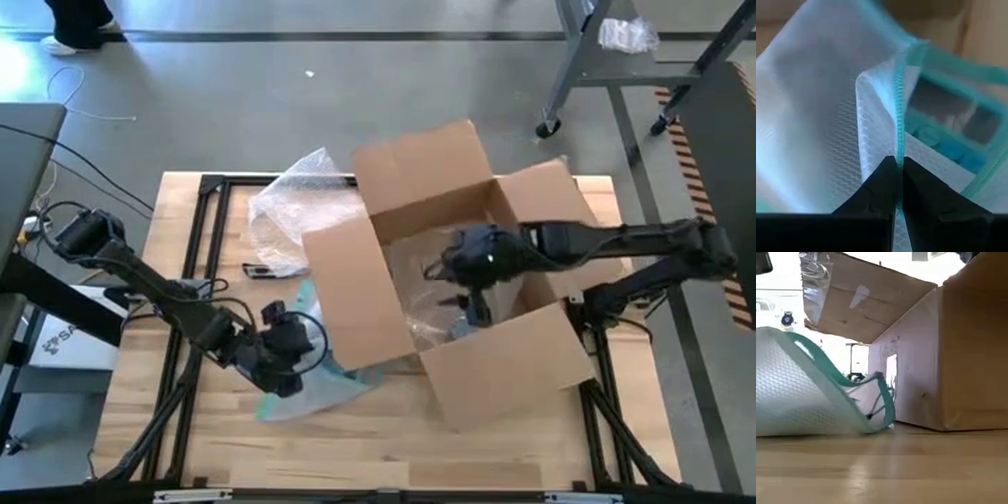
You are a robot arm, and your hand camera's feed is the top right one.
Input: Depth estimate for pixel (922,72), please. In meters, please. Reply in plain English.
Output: Seen from the camera, pixel (922,72) lies at a depth of 0.228 meters.
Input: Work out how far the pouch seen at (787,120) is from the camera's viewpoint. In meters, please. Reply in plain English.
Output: Looking through the camera, the pouch seen at (787,120) is about 0.199 meters away.
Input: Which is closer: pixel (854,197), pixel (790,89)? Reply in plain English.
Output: Out of pixel (854,197) and pixel (790,89), closest to the camera is pixel (854,197).
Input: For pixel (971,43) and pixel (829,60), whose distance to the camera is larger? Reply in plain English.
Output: Looking at pixel (971,43) and pixel (829,60), the one further back is pixel (971,43).
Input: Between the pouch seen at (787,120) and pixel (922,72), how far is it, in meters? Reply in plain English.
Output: Going straight from pixel (922,72) to the pouch seen at (787,120) covers 0.134 meters.
